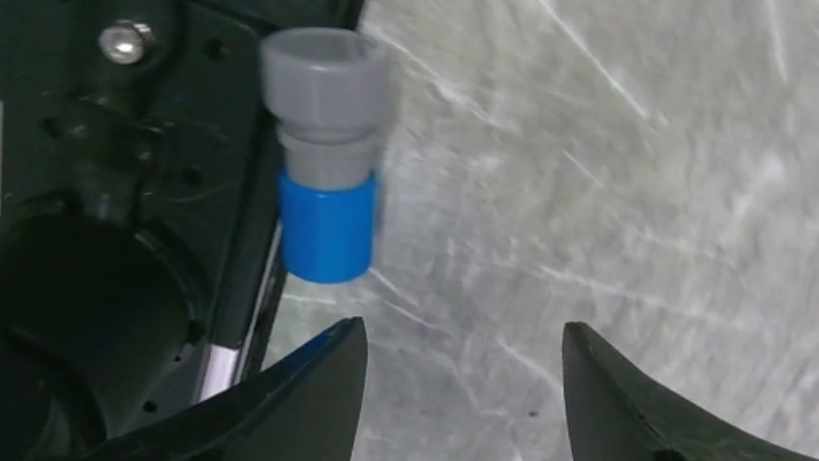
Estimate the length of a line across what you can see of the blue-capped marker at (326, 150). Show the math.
Physical size ≈ 7.0 cm
Edges: (326, 29), (326, 283)
Size in the image = 283 - 29 = 254 px
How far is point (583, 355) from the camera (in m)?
0.115
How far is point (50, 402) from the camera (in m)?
0.118
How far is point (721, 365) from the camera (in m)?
0.234
